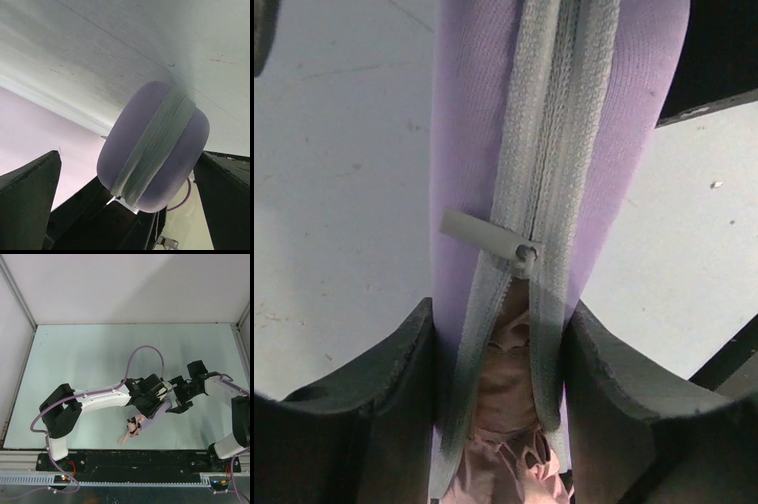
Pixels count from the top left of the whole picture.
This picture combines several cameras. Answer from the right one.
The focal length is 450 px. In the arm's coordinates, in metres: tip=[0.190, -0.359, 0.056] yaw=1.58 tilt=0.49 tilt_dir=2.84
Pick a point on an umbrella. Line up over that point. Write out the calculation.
Umbrella: at (501, 415)
Going straight down, the gripper lands at: (507, 310)
Error right in the picture ≈ -0.009 m
Error up in the picture ≈ -0.003 m
Picture right, in the arm's axes = (cos(yaw), sin(yaw)) = (cos(1.58), sin(1.58)) = (-0.009, 1.000)
Picture up, in the arm's axes = (-sin(yaw), cos(yaw)) = (-1.000, -0.009)
Move = error right × picture right + error up × picture up = -0.009 × (-0.009, 1.000) + (-0.003) × (-1.000, -0.009) = (0.003, -0.009) m
Goal = tip + move = (0.190, -0.359) + (0.003, -0.009) = (0.193, -0.368) m
Length of the move = √(0.003² + (-0.009)²) = 0.009 m
Lined up to begin with (within 0.02 m)? 0.009 < 0.02, so yes
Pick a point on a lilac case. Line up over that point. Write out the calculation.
Lilac case: at (479, 115)
Going straight down, the gripper lands at: (507, 310)
Error right in the picture ≈ -0.011 m
Error up in the picture ≈ 0.067 m
Picture right, in the arm's axes = (cos(yaw), sin(yaw)) = (cos(1.58), sin(1.58)) = (-0.009, 1.000)
Picture up, in the arm's axes = (-sin(yaw), cos(yaw)) = (-1.000, -0.009)
Move = error right × picture right + error up × picture up = -0.011 × (-0.009, 1.000) + 0.067 × (-1.000, -0.009) = (-0.067, -0.012) m
Goal = tip + move = (0.190, -0.359) + (-0.067, -0.012) = (0.123, -0.371) m
Length of the move = √((-0.067)² + (-0.012)²) = 0.068 m
Lined up to begin with (within 0.02 m)? 0.068 ≥ 0.02, so no
